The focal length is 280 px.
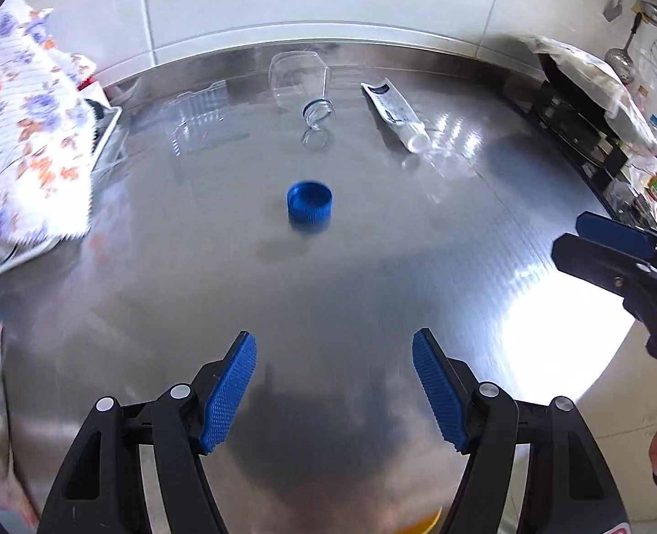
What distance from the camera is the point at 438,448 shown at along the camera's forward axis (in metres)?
0.123

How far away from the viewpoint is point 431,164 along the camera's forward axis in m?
0.243

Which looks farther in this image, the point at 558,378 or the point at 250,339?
the point at 558,378

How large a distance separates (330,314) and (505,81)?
673mm

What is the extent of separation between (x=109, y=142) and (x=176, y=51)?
0.532 ft

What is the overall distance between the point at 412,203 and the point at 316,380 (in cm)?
15.1

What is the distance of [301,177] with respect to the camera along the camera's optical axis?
0.220 m

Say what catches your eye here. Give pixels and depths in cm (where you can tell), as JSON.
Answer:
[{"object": "steel counter", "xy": [382, 282], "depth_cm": 17.4}, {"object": "clear bottle", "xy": [302, 84]}, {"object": "blue bottle cap", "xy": [310, 200], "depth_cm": 20.0}]

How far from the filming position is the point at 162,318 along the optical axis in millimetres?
151

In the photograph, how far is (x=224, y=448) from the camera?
117mm

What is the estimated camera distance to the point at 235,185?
21.1cm

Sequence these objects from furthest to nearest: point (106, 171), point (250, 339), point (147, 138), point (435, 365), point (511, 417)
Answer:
point (147, 138) → point (106, 171) → point (250, 339) → point (435, 365) → point (511, 417)

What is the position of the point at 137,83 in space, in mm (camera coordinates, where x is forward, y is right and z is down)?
(275, -288, -271)

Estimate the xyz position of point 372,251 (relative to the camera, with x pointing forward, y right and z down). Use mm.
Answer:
(186, 30, -10)

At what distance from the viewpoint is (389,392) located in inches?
5.50

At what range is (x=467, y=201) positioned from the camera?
22.1 cm

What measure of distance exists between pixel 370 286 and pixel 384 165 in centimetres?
12.2

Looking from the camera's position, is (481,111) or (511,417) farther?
(481,111)
